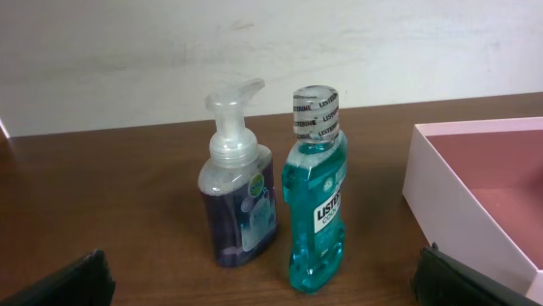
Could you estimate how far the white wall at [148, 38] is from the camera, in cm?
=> 55.4 centimeters
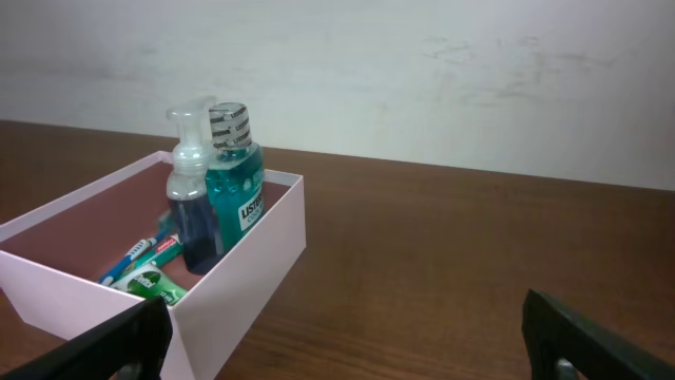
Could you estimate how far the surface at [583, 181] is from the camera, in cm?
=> 56.7 centimeters
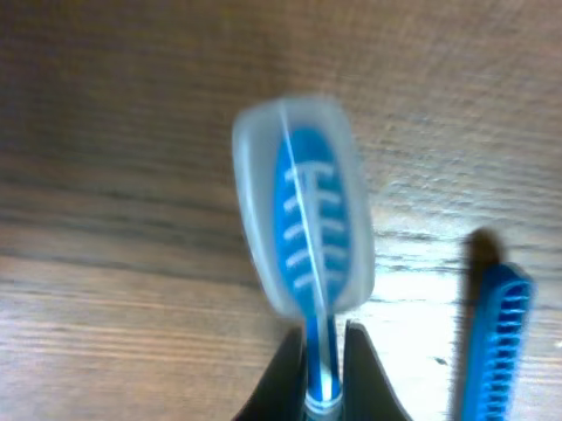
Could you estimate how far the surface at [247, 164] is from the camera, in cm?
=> 8.8 centimeters
